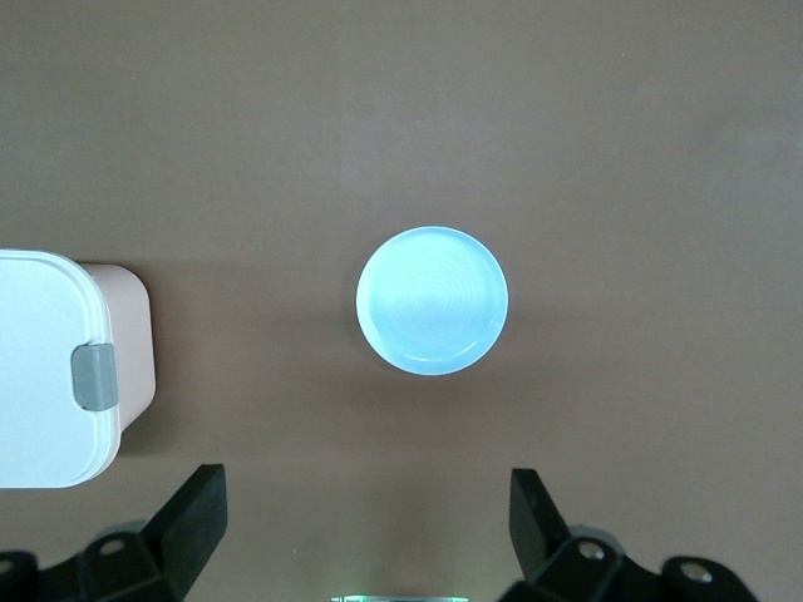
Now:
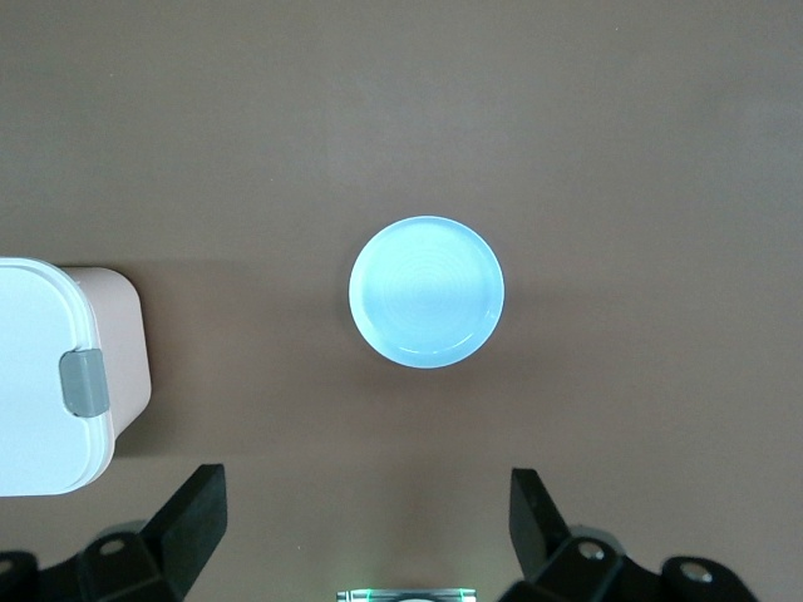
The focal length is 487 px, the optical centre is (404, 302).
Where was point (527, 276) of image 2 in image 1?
[531, 288]
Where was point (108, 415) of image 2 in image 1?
[116, 410]
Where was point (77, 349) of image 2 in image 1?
[89, 343]
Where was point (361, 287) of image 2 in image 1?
[369, 293]
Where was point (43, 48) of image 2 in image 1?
[68, 49]
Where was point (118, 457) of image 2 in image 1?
[120, 453]
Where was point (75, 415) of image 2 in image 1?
[84, 409]
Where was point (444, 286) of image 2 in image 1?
[450, 295]
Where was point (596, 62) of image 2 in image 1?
[603, 84]
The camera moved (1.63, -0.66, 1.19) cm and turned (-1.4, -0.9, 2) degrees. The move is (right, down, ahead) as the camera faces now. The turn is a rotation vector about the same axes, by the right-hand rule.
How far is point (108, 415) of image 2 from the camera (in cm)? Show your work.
In image 1: (116, 410)
Lens distortion: small
Without the rotation = (116, 410) rotated by (1.4, 0.9, -2) degrees = (131, 406)
Parallax in x = 131 - 108 = 23 px
Pixels from centre = 131 - 404 = -273 px
Depth = (focal length * move right - pixels from centre * move ahead) / parallax = (487 * 1.63 - (-273) * 1.19) / 23 = (793.81 - (-324.87)) / 23 = 1118.68 / 23 = 48.6 cm
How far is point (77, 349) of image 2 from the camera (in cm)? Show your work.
In image 1: (89, 343)
Lens distortion: small
Without the rotation = (89, 343) rotated by (1.4, 0.9, -2) degrees = (102, 341)
Parallax in x = 102 - 77 = 25 px
Pixels from centre = 102 - 404 = -302 px
Depth = (focal length * move right - pixels from centre * move ahead) / parallax = (487 * 1.63 - (-302) * 1.19) / 25 = (793.81 - (-359.38)) / 25 = 1153.19 / 25 = 46.1 cm
